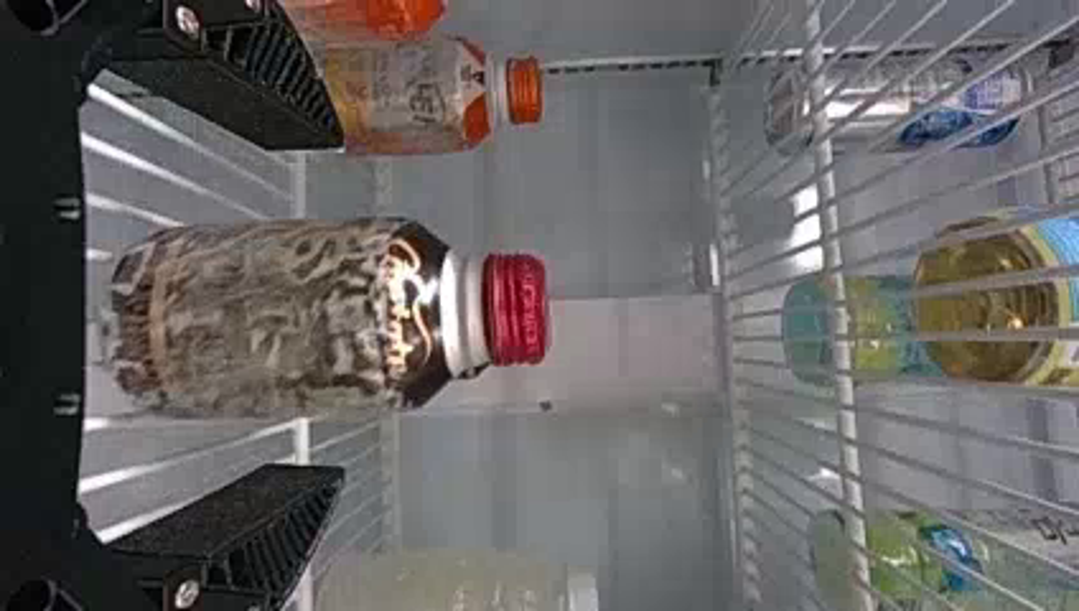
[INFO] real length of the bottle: 132 mm.
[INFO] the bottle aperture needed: 60 mm.
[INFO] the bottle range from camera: 160 mm.
